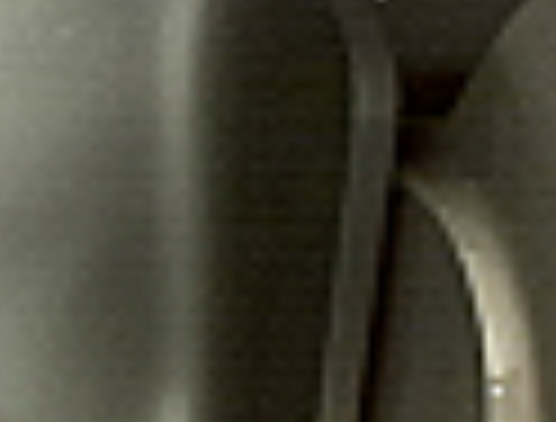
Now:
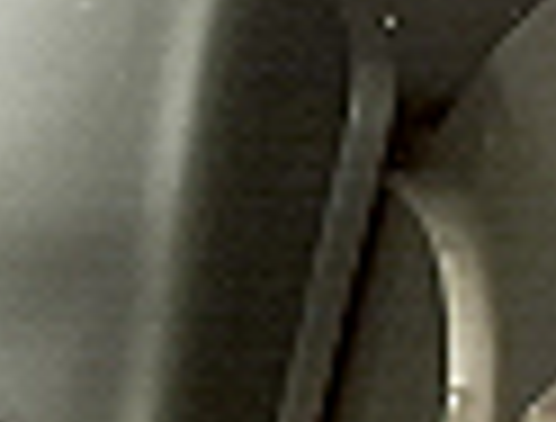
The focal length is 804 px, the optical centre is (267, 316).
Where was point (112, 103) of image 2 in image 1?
[108, 126]
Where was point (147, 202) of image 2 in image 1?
[157, 221]
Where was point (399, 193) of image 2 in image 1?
[414, 192]
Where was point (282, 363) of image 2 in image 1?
[314, 372]
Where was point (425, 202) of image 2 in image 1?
[443, 198]
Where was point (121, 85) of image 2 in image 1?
[114, 106]
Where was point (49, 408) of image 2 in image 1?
out of view
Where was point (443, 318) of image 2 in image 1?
[474, 319]
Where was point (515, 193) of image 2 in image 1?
[537, 186]
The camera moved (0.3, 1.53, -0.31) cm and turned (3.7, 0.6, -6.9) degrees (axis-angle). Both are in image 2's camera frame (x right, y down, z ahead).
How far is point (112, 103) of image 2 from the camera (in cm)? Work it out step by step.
Same point in image 1: (108, 126)
Lens distortion: small
Without the rotation = (108, 126) rotated by (-3.7, -0.6, 6.9) degrees = (122, 162)
Parallax in y = 162 - 103 = 59 px
Pixels from centre = 162 - 316 = -154 px
Depth = (focal length · move down - pixels from centre · move ahead) / parallax = (804 · 1.53 - (-154) · (-0.31)) / 59 = (1230.12 - 47.74) / 59 = 1182.38 / 59 = 20.0 cm
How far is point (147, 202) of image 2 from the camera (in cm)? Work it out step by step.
Same point in image 1: (157, 221)
Lens distortion: small
Without the rotation = (157, 221) rotated by (-3.7, -0.6, 6.9) degrees = (158, 260)
Parallax in y = 260 - 202 = 58 px
Pixels from centre = 260 - 316 = -56 px
Depth = (focal length · move down - pixels from centre · move ahead) / parallax = (804 · 1.53 - (-56) · (-0.31)) / 58 = (1230.12 - 17.36) / 58 = 1212.76 / 58 = 20.9 cm
